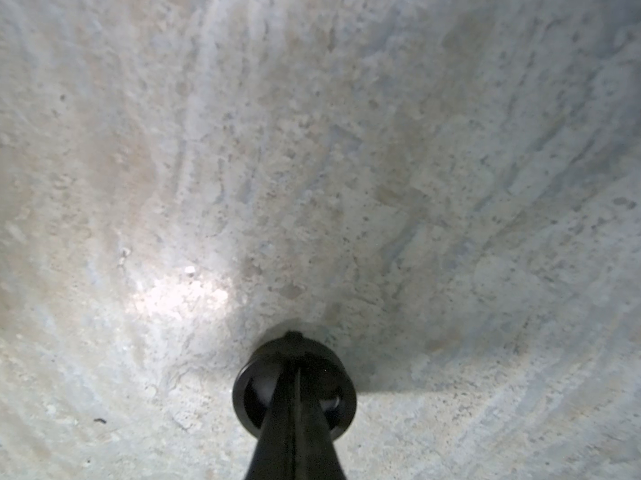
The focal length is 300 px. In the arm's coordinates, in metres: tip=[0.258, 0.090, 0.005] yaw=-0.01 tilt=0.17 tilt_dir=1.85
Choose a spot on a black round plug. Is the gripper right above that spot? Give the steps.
Black round plug: pixel (250, 395)
Spot straight below the gripper: (290, 381)
Gap right in the picture ≈ -0.012 m
Gap up in the picture ≈ -0.001 m
Picture right, in the arm's axes = (cos(yaw), sin(yaw)) = (cos(-0.01), sin(-0.01)) = (1.000, -0.010)
Picture up, in the arm's axes = (-sin(yaw), cos(yaw)) = (0.010, 1.000)
Move = gap right × picture right + gap up × picture up = -0.012 × (1.000, -0.010) + (-0.001) × (0.010, 1.000) = (-0.012, -0.001) m
Target = tip + move = (0.258, 0.090) + (-0.012, -0.001) = (0.246, 0.089) m
Distance to move = √((-0.012)² + (-0.001)²) = 0.012 m
Lined up (within 0.02 m)? 0.012 < 0.02, so yes
